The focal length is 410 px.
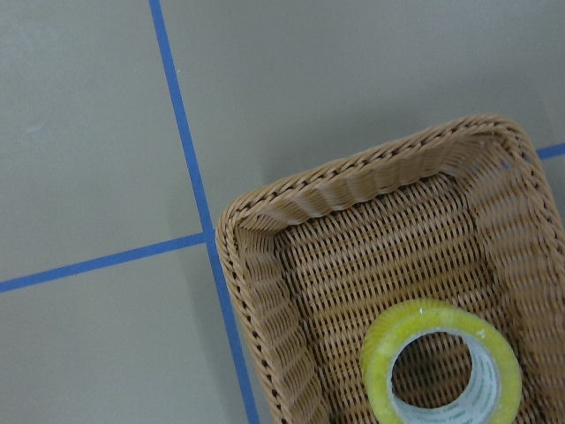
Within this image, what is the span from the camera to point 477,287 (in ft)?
1.16

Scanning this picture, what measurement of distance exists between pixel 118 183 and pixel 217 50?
15.8 centimetres

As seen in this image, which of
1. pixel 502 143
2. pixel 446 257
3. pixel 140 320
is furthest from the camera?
pixel 140 320

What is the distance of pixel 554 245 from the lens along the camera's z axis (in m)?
0.29

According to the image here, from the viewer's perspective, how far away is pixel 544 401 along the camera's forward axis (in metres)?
0.34

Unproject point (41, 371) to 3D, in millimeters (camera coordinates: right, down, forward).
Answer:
(-230, 150, 388)

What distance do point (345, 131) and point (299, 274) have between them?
0.14 m

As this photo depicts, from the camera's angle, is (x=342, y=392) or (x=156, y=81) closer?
(x=342, y=392)

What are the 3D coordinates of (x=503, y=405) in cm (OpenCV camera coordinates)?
(16.3, 14.1, 30.0)

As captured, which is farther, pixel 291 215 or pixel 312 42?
pixel 312 42

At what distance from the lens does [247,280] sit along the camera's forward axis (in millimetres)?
319

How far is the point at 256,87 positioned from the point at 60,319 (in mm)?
288

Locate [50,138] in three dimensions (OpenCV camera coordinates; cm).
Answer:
(-22.6, -7.3, 39.8)

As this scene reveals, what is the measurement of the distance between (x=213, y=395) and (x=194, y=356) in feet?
0.13

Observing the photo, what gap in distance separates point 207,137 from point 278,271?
0.14 m

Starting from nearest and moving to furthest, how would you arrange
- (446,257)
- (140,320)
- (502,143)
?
(502,143) → (446,257) → (140,320)

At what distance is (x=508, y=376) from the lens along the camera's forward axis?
300mm

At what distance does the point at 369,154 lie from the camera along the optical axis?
12.10 inches

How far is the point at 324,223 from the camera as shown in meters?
0.36

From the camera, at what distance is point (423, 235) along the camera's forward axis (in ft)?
1.17

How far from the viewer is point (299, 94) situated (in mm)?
383

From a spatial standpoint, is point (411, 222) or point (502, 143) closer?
point (502, 143)
